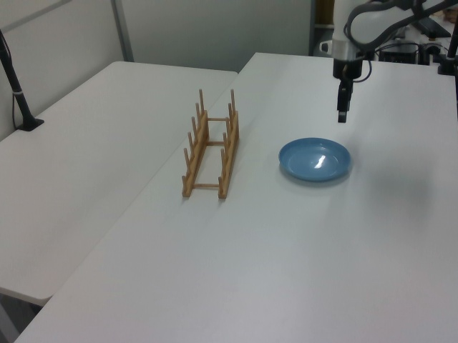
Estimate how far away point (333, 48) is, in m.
1.132
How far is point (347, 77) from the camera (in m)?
1.143
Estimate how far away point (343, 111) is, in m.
1.176
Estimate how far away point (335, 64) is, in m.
1.149
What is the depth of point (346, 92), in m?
1.132
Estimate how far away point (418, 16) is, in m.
0.906
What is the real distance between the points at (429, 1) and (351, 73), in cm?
28.2
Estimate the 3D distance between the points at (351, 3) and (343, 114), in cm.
28.3
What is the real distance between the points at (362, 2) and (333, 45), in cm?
12.3
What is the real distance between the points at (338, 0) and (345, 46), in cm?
11.0
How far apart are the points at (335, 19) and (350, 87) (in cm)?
18.5
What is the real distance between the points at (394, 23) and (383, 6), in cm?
4.4
